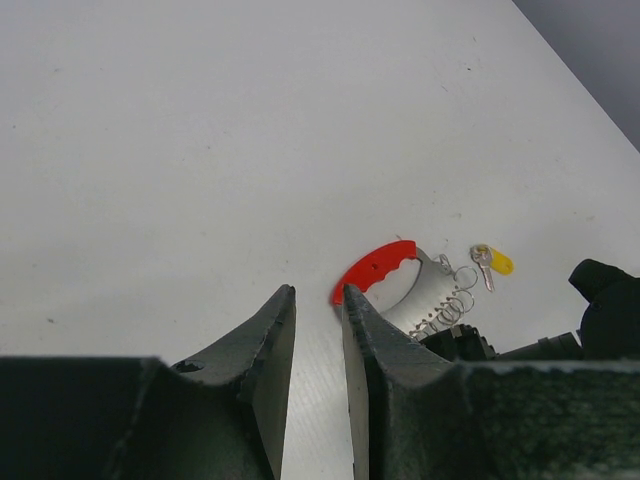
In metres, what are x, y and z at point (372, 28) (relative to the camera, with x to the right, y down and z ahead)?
(0.075, -0.311, 0.562)

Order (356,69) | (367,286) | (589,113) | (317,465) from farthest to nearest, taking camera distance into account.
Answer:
(589,113) > (356,69) > (367,286) > (317,465)

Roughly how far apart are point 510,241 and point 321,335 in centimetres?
26.3

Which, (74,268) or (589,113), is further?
(589,113)

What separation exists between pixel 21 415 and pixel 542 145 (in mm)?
644

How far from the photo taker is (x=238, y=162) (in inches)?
15.85

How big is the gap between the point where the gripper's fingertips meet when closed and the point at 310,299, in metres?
0.214

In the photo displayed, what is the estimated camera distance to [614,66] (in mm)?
661

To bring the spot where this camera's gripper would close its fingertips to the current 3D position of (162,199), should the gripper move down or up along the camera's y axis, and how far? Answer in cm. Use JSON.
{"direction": "up", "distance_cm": 5.9}

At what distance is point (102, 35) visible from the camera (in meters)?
0.424

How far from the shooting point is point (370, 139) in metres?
0.467

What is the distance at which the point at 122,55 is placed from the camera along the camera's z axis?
420 millimetres

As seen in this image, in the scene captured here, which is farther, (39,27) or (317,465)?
(39,27)

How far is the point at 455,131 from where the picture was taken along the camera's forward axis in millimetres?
516

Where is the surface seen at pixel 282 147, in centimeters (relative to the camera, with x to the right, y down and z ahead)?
(-4.1, -10.5, 42.6)

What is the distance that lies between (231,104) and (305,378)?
0.299 meters

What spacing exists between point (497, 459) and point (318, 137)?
43.9cm

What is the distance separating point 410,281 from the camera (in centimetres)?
39.9

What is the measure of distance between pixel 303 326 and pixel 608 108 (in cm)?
69.0

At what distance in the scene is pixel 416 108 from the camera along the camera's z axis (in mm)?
514

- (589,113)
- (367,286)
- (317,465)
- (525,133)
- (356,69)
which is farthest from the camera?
(589,113)

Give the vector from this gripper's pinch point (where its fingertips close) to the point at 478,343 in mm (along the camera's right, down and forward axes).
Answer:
(109, 51, 119)

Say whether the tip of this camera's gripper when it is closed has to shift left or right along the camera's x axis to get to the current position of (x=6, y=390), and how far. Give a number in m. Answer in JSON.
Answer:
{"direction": "left", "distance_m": 0.026}

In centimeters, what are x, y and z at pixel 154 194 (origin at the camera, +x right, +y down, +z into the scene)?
(-15.4, -4.6, 36.2)

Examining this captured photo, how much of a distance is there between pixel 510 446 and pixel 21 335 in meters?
0.352

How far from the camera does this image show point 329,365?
0.339 m

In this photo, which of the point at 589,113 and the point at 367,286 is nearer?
the point at 367,286
